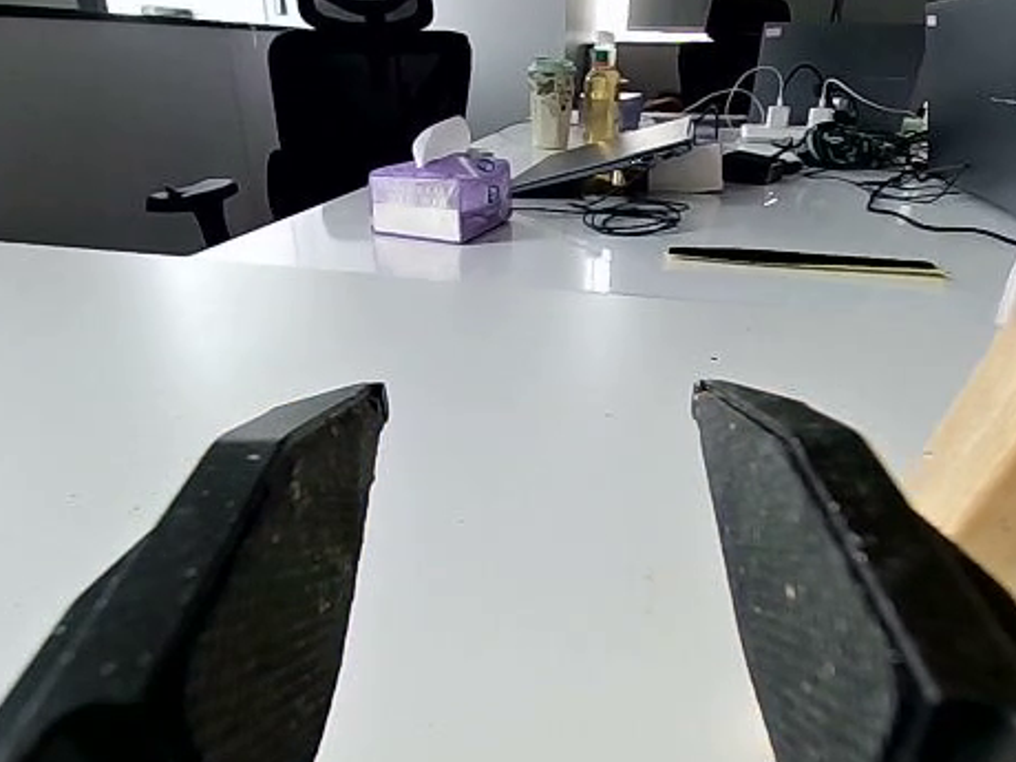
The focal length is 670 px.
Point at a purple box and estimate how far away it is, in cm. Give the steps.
Pixel: (451, 197)
Edges: (372, 197), (509, 197)
Apparent size = 509 - 372 = 137 px
True size ≈ 13.2 cm
Distance from the camera = focal length · true size / apparent size = 670 · 13.2 / 137 = 64.6 cm
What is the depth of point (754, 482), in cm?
7.8
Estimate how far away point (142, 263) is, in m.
0.518
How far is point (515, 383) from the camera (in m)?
0.351
